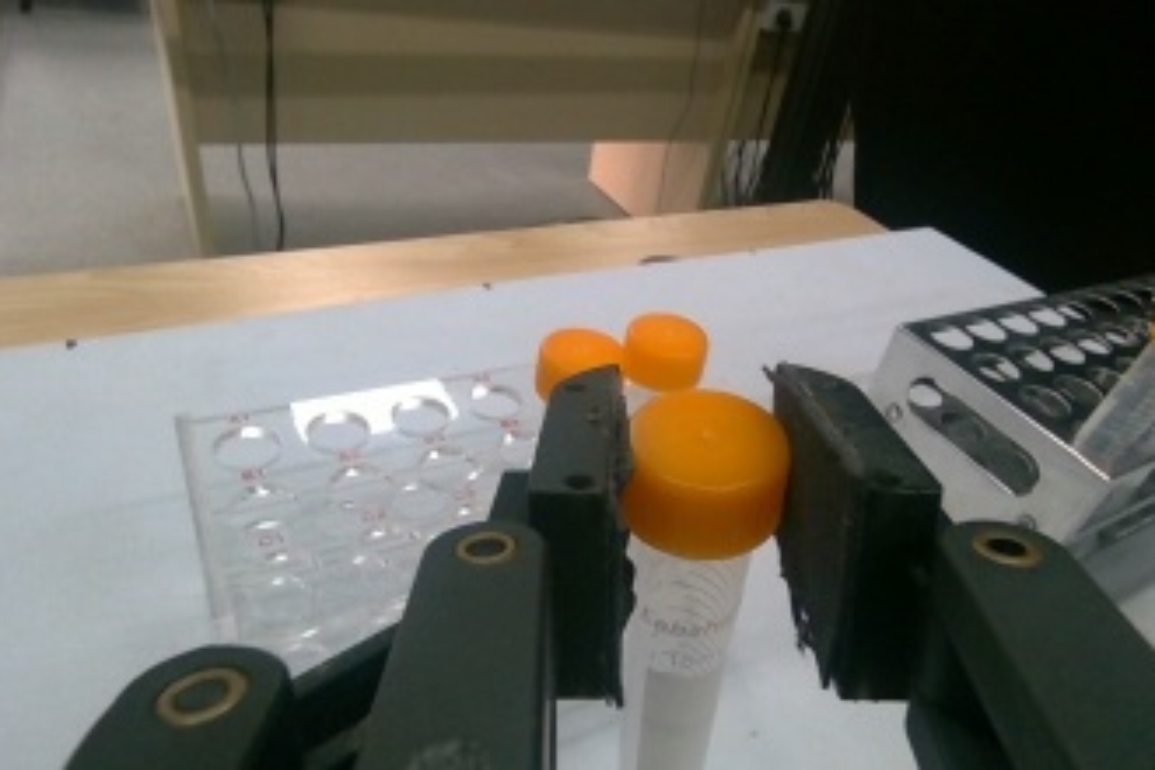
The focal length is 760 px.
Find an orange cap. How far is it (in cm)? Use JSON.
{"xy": [663, 337], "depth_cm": 18.5}
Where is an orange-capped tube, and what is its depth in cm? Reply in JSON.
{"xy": [575, 348], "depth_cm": 17.4}
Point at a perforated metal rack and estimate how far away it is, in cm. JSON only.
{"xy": [992, 379], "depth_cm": 29.5}
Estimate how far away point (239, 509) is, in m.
0.19
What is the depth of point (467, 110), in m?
1.51
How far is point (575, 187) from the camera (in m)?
2.36
